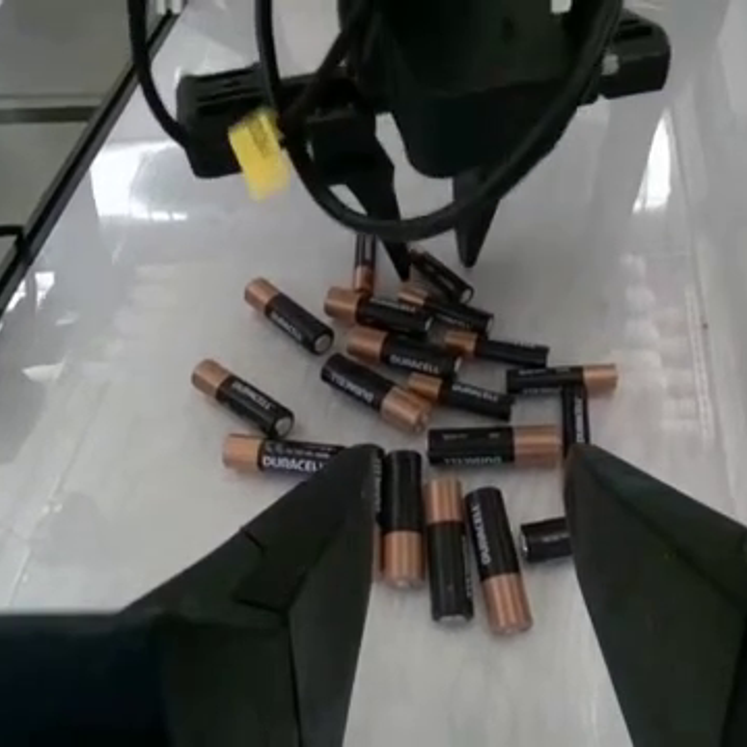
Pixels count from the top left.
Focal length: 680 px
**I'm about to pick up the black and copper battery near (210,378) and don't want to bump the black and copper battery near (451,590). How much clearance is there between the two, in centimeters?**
6 centimetres

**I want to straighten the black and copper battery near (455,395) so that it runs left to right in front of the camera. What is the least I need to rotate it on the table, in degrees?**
24°

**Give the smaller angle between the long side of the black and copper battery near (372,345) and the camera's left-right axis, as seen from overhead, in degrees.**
27°

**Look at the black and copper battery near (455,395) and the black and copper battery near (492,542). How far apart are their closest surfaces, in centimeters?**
3 centimetres

